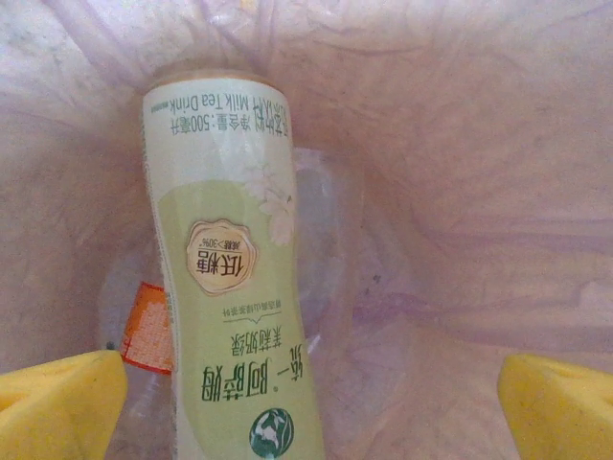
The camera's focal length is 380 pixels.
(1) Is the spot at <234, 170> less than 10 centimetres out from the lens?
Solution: no
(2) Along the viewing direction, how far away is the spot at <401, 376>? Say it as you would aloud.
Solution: twenty-four centimetres
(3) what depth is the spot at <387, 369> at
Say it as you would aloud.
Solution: twenty-five centimetres
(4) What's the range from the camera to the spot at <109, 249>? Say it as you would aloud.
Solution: twenty-three centimetres
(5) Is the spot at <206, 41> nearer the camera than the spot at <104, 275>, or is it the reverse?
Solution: the spot at <206, 41>
